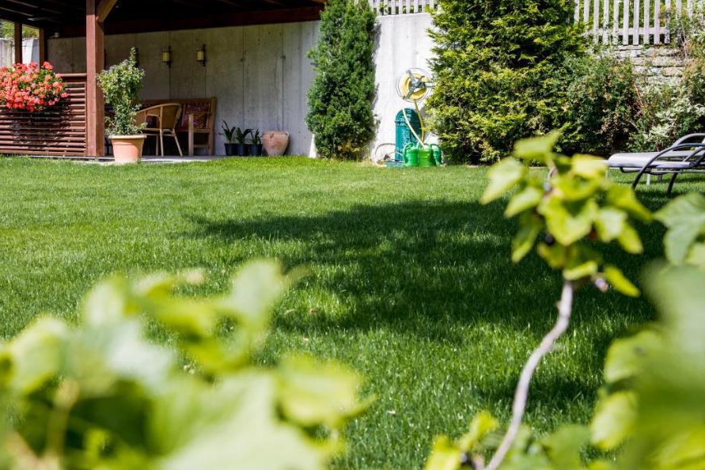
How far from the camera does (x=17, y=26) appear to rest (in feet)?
47.1

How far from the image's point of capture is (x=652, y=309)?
113 inches

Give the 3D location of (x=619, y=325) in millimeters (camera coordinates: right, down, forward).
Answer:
(887, 300, 2674)

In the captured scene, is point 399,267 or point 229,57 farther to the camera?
point 229,57

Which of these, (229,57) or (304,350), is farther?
(229,57)

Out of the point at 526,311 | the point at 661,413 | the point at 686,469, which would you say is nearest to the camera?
the point at 661,413

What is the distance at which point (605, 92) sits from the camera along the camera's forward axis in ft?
31.5

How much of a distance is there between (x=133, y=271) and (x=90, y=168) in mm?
5902

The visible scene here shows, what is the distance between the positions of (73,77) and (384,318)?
886 centimetres

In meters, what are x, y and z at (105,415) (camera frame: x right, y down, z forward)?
(-0.11, 0.08, 0.33)

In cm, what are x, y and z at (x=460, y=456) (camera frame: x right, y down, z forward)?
(11, 22, 80)

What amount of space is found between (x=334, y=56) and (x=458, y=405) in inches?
383

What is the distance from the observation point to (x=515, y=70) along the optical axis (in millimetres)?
9858

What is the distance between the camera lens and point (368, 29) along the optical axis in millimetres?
11434

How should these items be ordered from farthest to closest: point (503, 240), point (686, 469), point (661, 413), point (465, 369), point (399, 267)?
1. point (503, 240)
2. point (399, 267)
3. point (465, 369)
4. point (686, 469)
5. point (661, 413)

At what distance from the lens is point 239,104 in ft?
43.1

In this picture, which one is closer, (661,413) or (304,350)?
(661,413)

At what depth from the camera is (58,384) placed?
1.94m

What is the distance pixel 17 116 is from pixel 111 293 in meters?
11.5

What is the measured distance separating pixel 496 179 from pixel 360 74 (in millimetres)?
10723

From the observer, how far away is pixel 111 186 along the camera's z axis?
6983mm

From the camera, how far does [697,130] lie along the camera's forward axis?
924 centimetres

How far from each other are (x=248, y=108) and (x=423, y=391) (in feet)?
37.3
